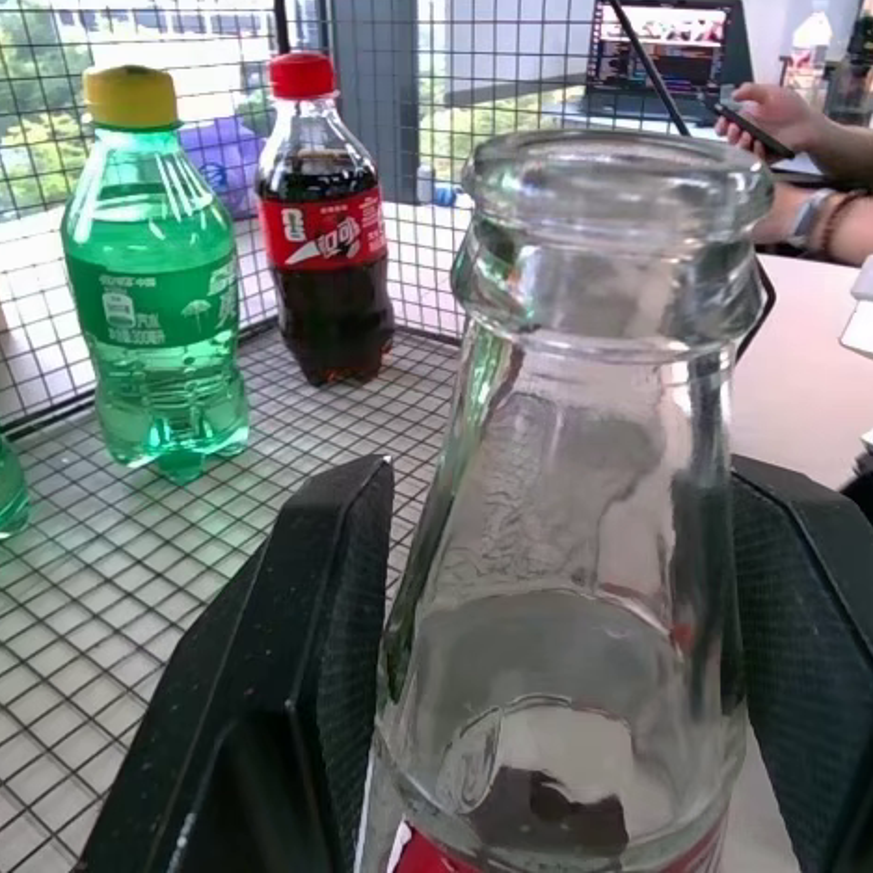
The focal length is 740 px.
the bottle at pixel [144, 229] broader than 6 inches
No.

